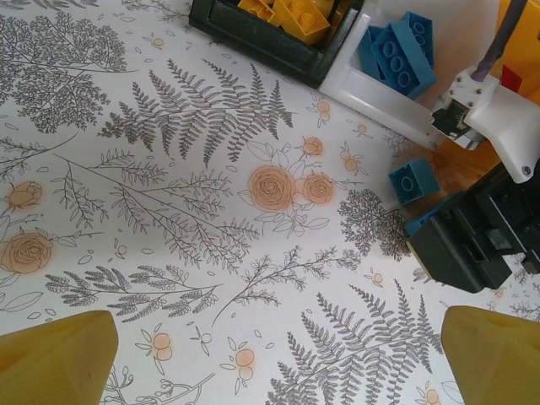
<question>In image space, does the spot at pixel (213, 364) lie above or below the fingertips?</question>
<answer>below</answer>
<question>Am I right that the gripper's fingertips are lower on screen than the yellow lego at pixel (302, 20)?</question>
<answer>yes</answer>
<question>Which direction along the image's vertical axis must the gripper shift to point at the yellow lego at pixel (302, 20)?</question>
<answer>up</answer>
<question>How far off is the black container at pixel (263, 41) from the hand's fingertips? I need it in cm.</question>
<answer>24.0 cm</answer>
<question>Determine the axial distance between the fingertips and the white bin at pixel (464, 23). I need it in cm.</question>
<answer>30.3 cm</answer>
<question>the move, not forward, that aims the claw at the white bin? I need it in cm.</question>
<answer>right by 18.9 cm / up by 9.2 cm</answer>
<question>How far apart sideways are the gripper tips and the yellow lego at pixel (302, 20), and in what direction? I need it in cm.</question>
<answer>right by 2.4 cm</answer>
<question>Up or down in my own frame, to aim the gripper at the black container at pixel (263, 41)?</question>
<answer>up</answer>
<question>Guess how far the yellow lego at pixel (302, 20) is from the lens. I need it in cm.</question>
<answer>30.1 cm</answer>
